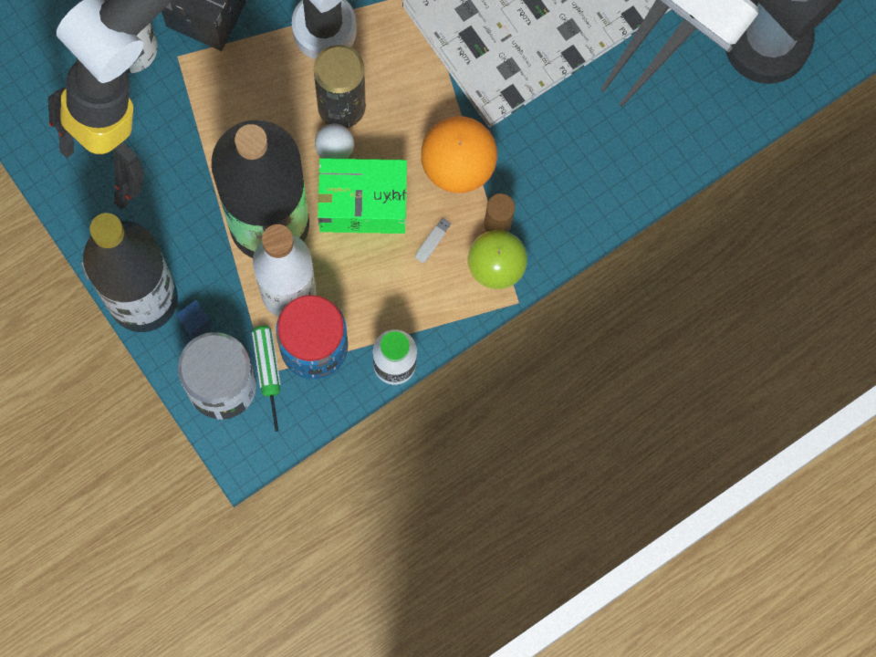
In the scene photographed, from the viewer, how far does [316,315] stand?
2.160 meters

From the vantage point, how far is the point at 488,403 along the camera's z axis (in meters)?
2.890

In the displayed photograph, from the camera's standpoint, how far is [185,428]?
2.241m

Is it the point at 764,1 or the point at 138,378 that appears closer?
the point at 764,1

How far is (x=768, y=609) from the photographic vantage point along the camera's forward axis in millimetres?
2841

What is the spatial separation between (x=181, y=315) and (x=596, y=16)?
565mm

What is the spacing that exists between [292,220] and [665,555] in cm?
58.2

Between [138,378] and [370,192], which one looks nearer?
[370,192]

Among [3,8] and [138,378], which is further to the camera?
[138,378]

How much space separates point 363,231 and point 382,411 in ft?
2.109

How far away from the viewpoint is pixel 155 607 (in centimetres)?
282.3

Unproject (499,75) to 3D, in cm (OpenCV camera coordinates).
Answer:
(6.8, -27.9, 231.1)

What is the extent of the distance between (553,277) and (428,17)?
32.2 cm

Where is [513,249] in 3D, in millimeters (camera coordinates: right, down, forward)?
(80, -84, 2231)

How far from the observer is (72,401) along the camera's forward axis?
9.438 feet

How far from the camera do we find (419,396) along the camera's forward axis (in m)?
2.889

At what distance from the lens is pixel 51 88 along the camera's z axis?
2314 millimetres
